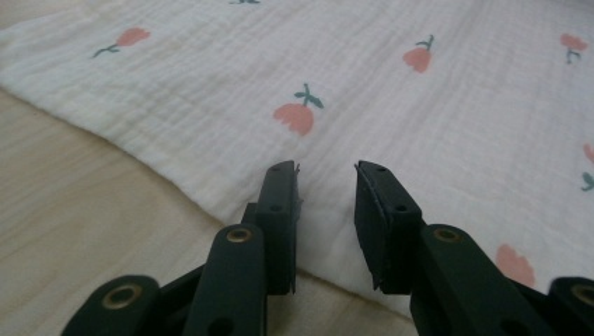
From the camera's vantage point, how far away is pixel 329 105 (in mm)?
141

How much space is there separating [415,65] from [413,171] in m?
0.064

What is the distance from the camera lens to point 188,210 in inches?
4.45

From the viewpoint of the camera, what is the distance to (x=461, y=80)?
156 millimetres

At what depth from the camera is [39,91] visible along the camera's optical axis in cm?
13.2

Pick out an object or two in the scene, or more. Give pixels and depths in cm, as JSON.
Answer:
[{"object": "cloth", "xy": [350, 90], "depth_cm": 14.7}]

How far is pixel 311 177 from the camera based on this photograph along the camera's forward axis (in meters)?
0.108

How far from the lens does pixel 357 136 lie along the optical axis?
0.134 metres

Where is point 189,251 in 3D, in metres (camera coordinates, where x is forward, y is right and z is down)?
(0.106, -0.038, 0.029)

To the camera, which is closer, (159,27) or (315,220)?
(315,220)

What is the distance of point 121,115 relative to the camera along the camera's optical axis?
12.9cm

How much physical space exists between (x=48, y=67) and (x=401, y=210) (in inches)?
6.44

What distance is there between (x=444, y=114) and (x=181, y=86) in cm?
12.4

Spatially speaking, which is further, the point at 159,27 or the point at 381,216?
the point at 159,27

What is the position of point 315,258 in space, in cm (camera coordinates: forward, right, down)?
(10.8, 0.7, 3.2)

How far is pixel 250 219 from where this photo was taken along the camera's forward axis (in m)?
0.081

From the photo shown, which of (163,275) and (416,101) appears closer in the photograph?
(163,275)

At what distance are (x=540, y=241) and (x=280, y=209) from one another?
4.26 inches
